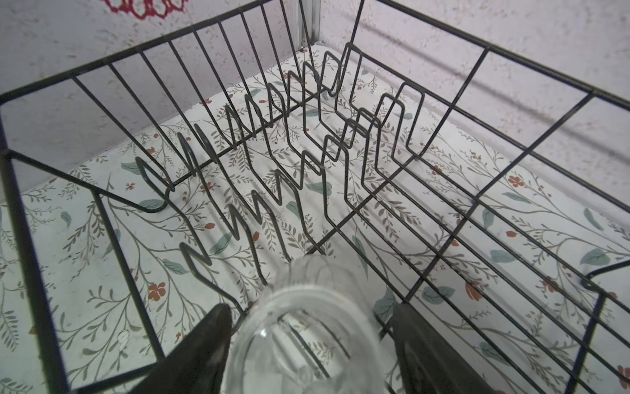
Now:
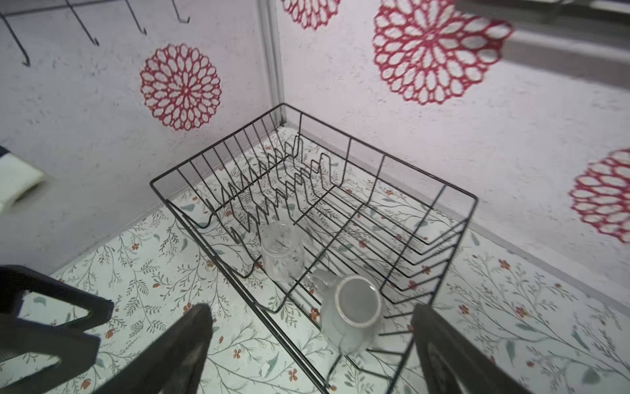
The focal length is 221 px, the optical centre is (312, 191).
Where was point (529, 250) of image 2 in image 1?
out of view
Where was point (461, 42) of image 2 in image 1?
out of view
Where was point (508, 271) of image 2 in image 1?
out of view
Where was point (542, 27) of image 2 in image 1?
out of view
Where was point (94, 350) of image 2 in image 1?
moved
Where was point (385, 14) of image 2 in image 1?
out of view
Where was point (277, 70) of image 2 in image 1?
out of view
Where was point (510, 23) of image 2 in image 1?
out of view
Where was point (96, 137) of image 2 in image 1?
out of view
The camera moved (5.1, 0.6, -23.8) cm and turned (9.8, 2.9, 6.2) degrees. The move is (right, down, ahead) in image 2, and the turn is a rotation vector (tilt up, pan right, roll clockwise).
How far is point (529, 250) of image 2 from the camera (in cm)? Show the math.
In image 1: out of view, so can't triangulate
Depth ~ 43.2 cm
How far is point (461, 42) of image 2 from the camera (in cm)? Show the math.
In image 1: out of view, so can't triangulate
Depth ~ 33.8 cm
